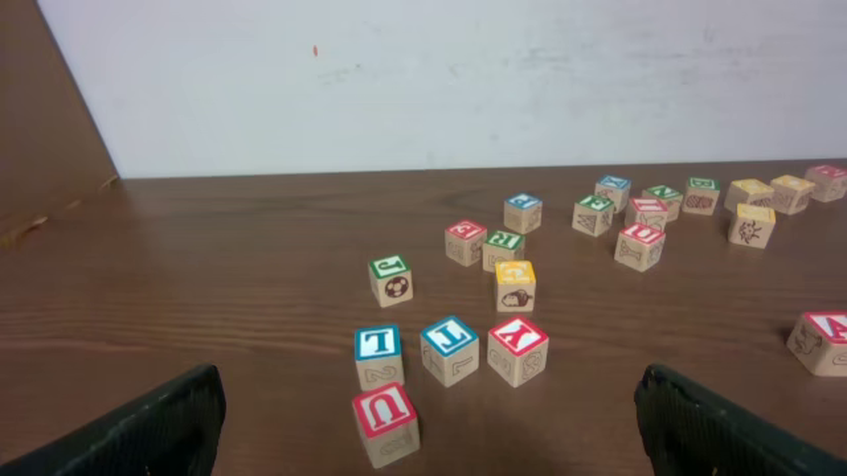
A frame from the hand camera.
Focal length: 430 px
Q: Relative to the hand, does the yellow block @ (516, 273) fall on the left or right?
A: right
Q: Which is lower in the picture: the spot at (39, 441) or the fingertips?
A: the spot at (39, 441)
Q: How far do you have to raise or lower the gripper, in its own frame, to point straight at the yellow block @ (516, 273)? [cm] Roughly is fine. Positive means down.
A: 11
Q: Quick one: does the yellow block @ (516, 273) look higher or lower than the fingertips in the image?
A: higher
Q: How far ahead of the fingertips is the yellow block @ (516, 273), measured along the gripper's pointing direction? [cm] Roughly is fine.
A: 23
